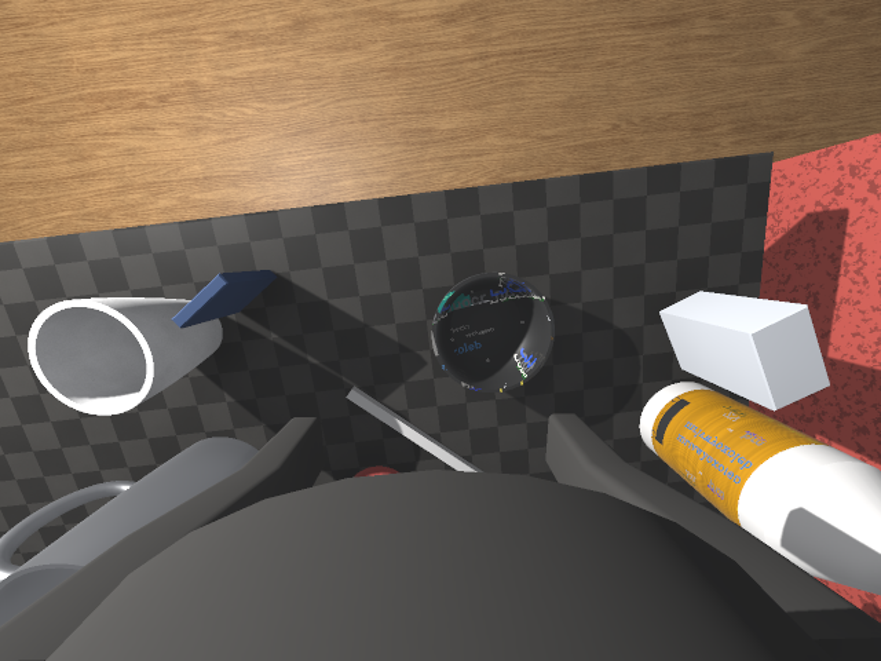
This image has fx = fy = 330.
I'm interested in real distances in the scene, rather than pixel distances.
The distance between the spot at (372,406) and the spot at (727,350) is 23.4cm.
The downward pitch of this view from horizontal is 77 deg.
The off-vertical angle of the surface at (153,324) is 4 deg.
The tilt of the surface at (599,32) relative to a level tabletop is 0 deg.
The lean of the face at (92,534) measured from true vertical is 0 deg.
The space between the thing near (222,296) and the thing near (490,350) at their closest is 11.4cm.
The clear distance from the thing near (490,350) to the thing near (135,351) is 14.8cm.
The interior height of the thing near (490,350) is 3.2cm.
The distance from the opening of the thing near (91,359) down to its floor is 6.9cm.
